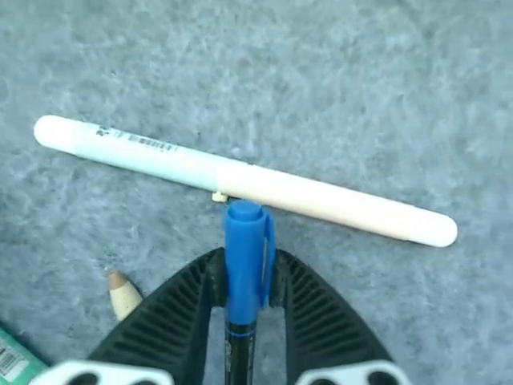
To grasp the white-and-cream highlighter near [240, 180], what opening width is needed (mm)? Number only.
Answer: 12
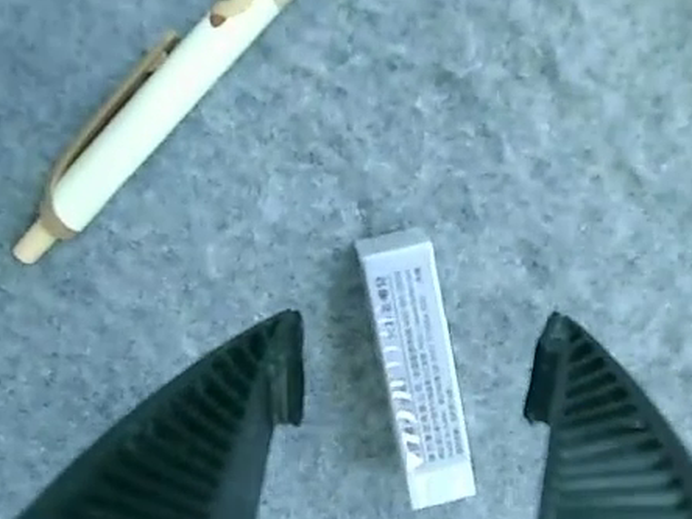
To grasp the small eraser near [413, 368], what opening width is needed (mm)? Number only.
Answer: 15
